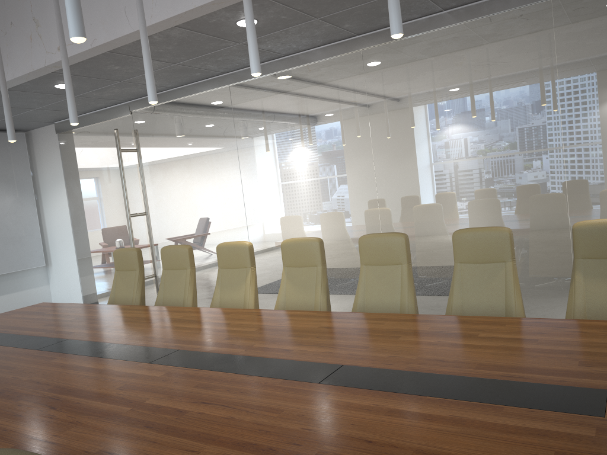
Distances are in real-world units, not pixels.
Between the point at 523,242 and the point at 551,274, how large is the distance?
410mm

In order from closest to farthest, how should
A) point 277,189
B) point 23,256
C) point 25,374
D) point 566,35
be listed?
1. point 25,374
2. point 566,35
3. point 277,189
4. point 23,256

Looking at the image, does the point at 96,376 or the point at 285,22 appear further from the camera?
the point at 285,22

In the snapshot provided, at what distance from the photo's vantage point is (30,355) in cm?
375

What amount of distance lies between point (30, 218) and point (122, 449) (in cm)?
871

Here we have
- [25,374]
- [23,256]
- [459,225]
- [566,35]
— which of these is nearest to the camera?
[25,374]

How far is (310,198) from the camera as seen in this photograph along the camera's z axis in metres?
6.68

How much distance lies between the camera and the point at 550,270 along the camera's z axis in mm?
5283

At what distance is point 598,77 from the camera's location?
15.9ft

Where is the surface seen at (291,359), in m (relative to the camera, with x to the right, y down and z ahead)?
(-0.07, 0.75, 2.97)

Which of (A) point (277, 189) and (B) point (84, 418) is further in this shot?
(A) point (277, 189)

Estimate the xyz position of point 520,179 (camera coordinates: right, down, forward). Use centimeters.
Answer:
(220, -49, 533)

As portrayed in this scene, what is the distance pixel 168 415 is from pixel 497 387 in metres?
1.47

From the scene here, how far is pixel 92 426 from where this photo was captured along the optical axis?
2.37 m

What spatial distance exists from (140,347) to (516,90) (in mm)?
4244

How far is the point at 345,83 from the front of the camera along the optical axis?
6.22 m

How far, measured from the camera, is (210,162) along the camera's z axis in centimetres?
749

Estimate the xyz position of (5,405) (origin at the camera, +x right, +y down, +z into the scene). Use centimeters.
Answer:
(-158, 94, 278)

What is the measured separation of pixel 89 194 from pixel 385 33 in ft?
19.0

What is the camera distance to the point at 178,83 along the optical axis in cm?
735

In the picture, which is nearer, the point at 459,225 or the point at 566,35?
the point at 566,35

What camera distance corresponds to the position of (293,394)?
8.10ft

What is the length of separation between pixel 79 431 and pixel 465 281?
2.76 m
